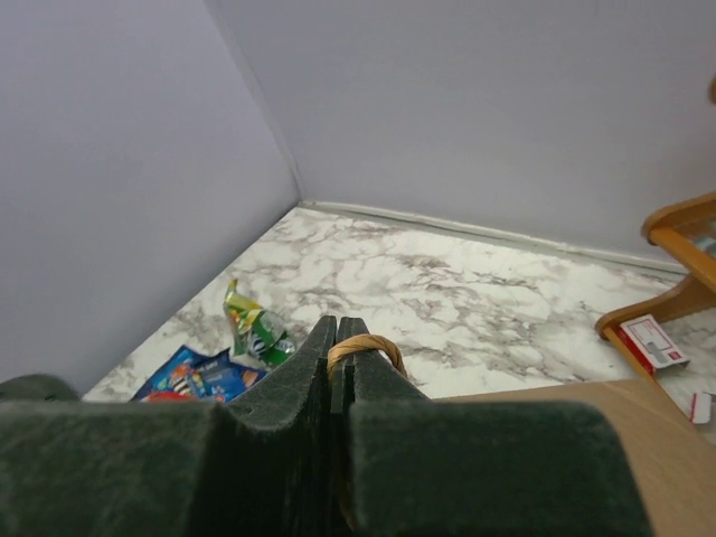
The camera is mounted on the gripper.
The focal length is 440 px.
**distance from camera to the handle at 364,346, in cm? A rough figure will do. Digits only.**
11

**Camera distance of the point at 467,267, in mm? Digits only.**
704

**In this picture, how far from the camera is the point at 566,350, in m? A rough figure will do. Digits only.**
0.54

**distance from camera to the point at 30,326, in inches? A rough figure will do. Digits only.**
27

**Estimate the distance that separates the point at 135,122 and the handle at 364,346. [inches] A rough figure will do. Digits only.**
31

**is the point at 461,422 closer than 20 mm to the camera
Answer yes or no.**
No.

